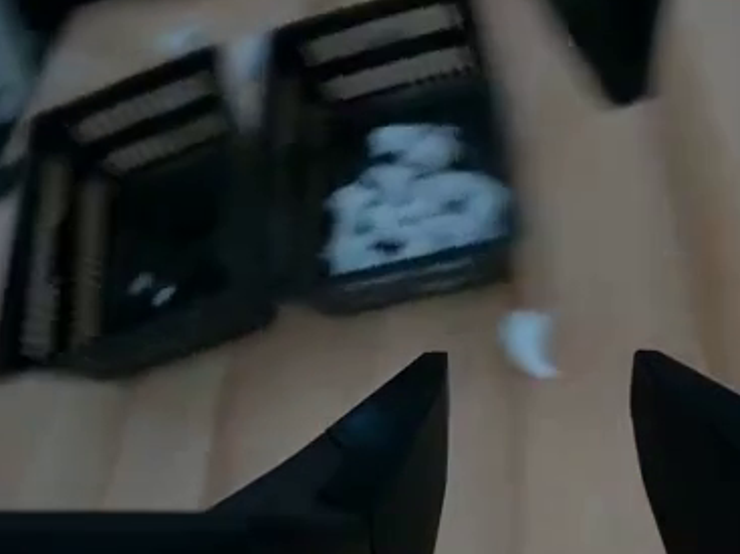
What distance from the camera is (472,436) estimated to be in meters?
0.262

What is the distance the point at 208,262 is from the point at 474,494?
17.7 cm

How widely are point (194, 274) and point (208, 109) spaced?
0.316 feet

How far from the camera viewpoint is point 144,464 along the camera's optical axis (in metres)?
0.311

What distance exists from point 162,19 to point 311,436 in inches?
13.06

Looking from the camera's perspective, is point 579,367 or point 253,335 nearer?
point 579,367

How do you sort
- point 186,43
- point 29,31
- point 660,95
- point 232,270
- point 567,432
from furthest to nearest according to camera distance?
point 29,31, point 186,43, point 660,95, point 232,270, point 567,432

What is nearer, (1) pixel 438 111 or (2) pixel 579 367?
(2) pixel 579 367

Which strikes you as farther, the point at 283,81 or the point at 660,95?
the point at 283,81

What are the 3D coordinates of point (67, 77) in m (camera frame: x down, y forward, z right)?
(-0.136, 0.479, -0.202)

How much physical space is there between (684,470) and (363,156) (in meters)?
0.284

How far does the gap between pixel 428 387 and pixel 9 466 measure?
1.018ft

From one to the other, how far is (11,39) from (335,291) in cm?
35.6

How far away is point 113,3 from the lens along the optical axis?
1.668ft

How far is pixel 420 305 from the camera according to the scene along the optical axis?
29.8cm

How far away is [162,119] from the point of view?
0.378 metres

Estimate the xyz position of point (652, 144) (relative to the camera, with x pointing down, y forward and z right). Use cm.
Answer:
(-6.3, 29.4, 13.4)

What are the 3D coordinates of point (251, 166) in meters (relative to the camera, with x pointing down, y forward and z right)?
(-0.050, 0.307, -0.052)

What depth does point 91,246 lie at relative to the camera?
1.212 ft

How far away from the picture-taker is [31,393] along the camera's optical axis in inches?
13.91

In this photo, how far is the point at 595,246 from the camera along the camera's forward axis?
280 mm

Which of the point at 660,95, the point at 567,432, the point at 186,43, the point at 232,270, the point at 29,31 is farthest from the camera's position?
the point at 29,31

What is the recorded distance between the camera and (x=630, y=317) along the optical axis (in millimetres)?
260
